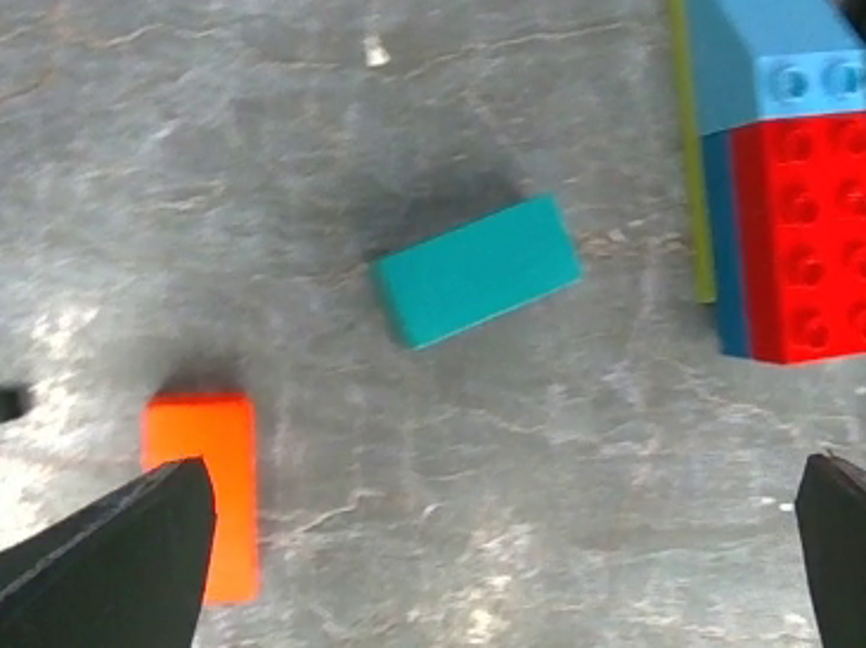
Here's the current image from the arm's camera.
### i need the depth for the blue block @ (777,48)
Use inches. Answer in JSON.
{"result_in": 10.3}

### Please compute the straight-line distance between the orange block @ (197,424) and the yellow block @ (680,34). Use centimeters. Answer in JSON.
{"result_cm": 17.4}

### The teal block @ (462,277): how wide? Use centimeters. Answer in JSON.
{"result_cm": 2.5}

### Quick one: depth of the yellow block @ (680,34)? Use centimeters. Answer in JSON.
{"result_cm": 29.7}

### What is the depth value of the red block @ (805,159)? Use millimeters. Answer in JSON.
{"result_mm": 262}

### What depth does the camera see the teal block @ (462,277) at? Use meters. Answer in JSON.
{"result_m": 0.266}

